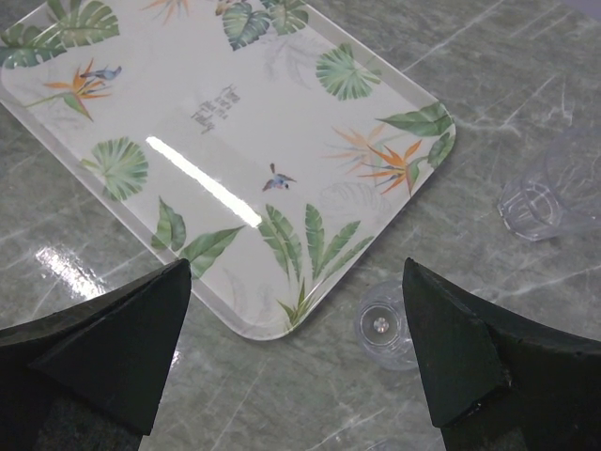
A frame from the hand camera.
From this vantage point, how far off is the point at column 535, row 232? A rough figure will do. 36 centimeters
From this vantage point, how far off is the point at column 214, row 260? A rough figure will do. 35 centimeters
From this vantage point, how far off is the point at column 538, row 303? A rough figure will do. 35 centimeters
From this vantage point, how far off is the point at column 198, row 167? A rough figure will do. 37 centimeters
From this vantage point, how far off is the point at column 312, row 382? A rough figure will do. 32 centimeters
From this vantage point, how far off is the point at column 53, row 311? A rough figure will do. 34 centimeters
